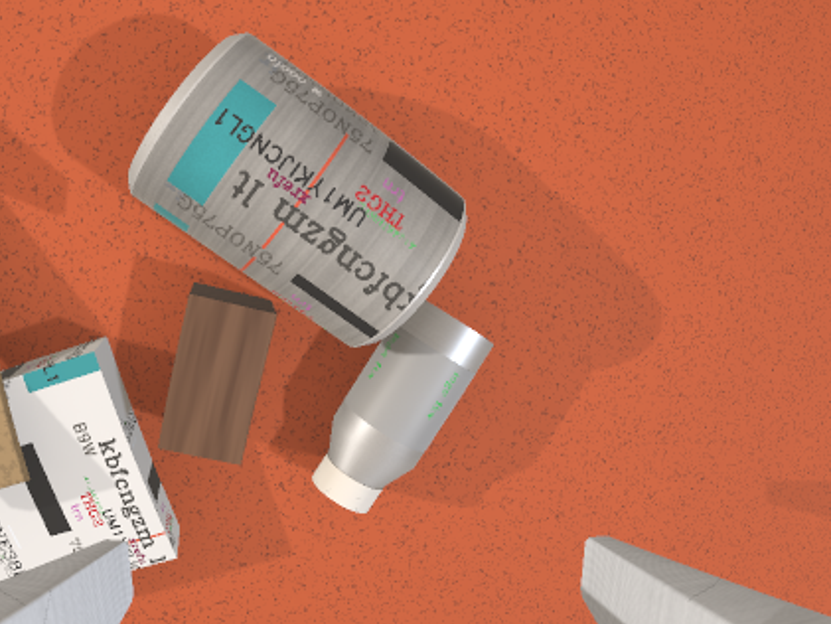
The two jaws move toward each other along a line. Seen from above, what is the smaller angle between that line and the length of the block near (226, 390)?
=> 74°.
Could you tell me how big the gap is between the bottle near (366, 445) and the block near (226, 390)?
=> 3.5 cm.
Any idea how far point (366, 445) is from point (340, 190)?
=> 10.9 cm.
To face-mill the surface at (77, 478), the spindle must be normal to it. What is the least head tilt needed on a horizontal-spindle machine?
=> 90°.
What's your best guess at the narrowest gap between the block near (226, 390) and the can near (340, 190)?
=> 0.6 cm.
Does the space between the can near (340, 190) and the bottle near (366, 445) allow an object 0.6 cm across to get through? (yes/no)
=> Yes.
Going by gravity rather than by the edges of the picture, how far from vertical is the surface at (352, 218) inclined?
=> 89°.
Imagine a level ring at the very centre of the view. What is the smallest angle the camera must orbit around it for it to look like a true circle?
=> 20°.
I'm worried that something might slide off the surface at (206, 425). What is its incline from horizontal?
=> 0°.
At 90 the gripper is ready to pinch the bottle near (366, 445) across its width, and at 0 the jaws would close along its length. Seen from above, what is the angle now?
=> 57°.
